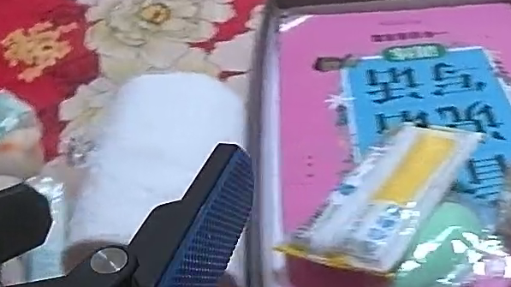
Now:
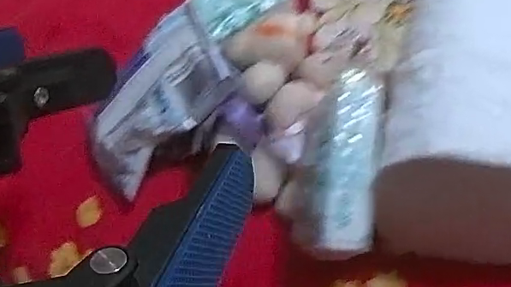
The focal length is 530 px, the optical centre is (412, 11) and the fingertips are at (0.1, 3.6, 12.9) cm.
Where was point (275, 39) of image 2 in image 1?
[7, 155]
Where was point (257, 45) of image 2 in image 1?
out of view
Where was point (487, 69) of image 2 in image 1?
[139, 162]
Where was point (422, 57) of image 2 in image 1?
[92, 158]
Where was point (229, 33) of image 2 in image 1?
out of view
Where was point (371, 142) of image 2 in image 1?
[60, 236]
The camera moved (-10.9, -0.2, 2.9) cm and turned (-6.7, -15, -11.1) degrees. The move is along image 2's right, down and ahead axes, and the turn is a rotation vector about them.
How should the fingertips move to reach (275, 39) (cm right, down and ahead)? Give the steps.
Same point in image 1: (7, 155)
Lens distortion: too large to triangulate
Estimated depth ≈ 27.7 cm
Right of the camera = (x - centre x) × depth / focal length = (275 - 412) × 27.7 / 530 = -7.2 cm
Down from the camera = (y - centre y) × depth / focal length = (39 - 11) × 27.7 / 530 = 1.5 cm
Offset = (right, down, depth) - fingertips = (-7.2, 1.5, 27.7) - (0.1, 3.6, 12.9) = (-7.3, -2.1, 14.8) cm
Is that point where the fingertips would close? no
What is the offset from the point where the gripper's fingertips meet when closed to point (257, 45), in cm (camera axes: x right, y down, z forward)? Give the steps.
Same point in image 1: out of view, so can't triangulate
Estimated depth ≈ 27.5 cm
Right of the camera ≈ -8.3 cm
Down from the camera ≈ 1.8 cm
Offset = (right, down, depth) - fingertips = (-8.3, 1.8, 27.5) - (0.1, 3.6, 12.9) = (-8.4, -1.8, 14.6) cm
Is that point where the fingertips would close? no
